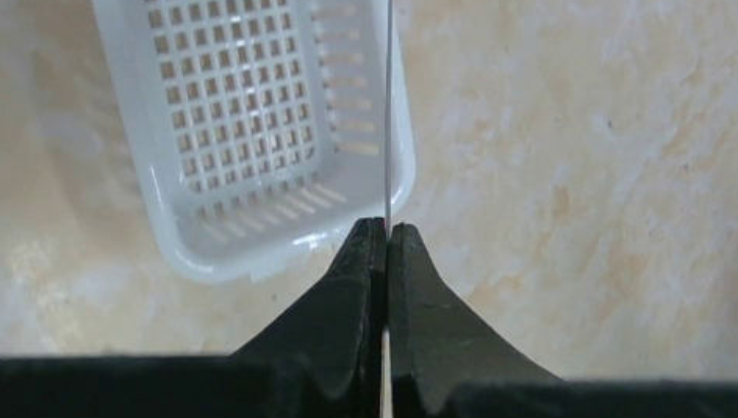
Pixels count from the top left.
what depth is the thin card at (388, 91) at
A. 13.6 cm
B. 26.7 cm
B
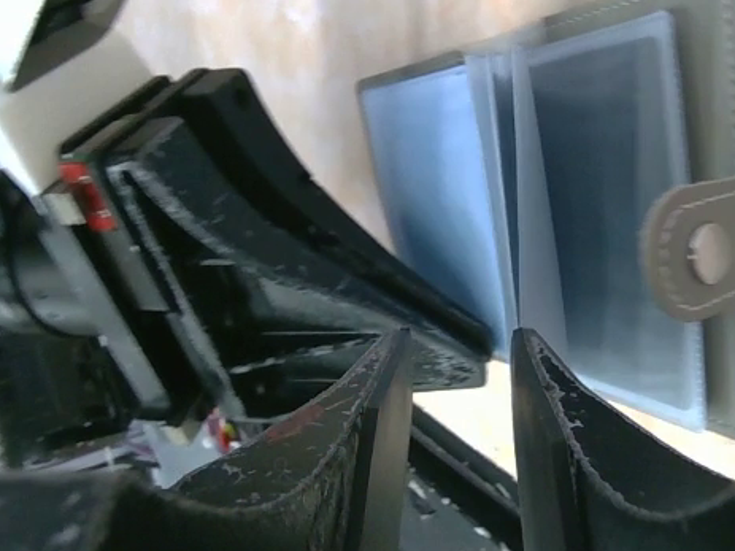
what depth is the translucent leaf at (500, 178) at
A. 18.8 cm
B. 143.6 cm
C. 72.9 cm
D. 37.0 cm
A
